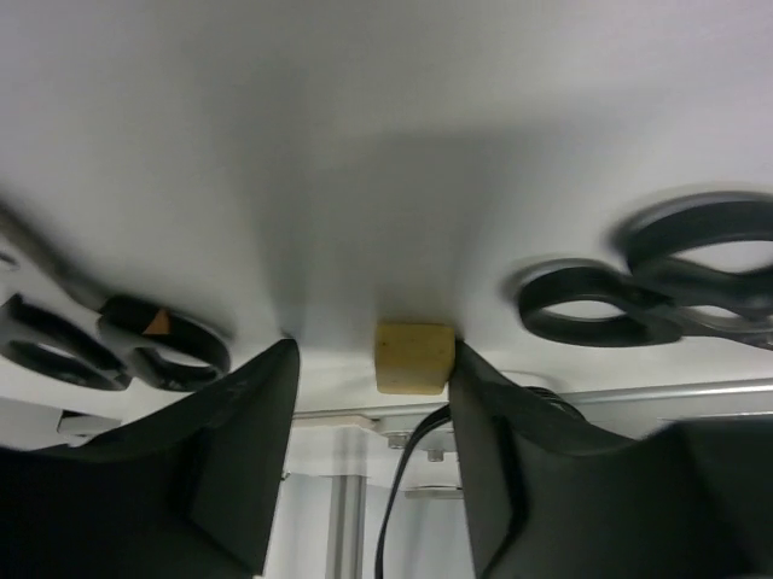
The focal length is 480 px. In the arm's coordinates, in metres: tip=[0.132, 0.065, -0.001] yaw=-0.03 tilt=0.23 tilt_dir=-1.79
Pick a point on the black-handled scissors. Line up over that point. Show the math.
Black-handled scissors: at (140, 334)
Where the gripper would land: (365, 336)
Offset right in the picture ≈ -0.057 m
Offset up in the picture ≈ 0.026 m
Picture right, in the arm's axes = (cos(yaw), sin(yaw)) = (cos(-0.03), sin(-0.03)) = (1.000, -0.030)
Picture up, in the arm's axes = (-sin(yaw), cos(yaw)) = (0.030, 1.000)
Move = offset right × picture right + offset up × picture up = -0.057 × (1.000, -0.030) + 0.026 × (0.030, 1.000) = (-0.056, 0.028) m
Target = tip + move = (0.132, 0.065) + (-0.056, 0.028) = (0.076, 0.093) m
Length of the move = √((-0.056)² + 0.028²) = 0.063 m
Lined up before moving (within 0.02 m)? 0.063 ≥ 0.02, so no
